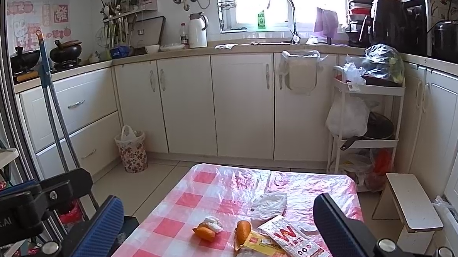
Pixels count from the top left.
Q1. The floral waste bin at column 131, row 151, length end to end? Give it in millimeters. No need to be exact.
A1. 332 millimeters

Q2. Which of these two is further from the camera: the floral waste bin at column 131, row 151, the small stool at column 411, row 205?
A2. the floral waste bin

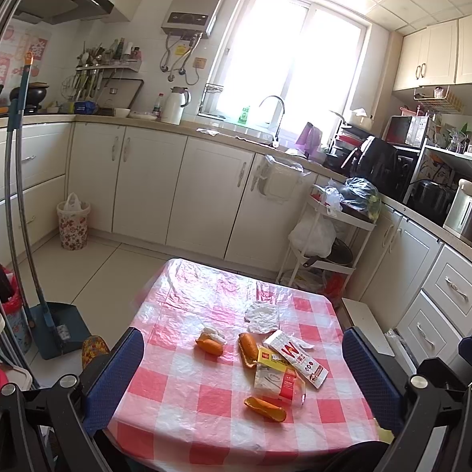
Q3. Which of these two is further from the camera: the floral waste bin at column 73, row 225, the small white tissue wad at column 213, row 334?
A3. the floral waste bin

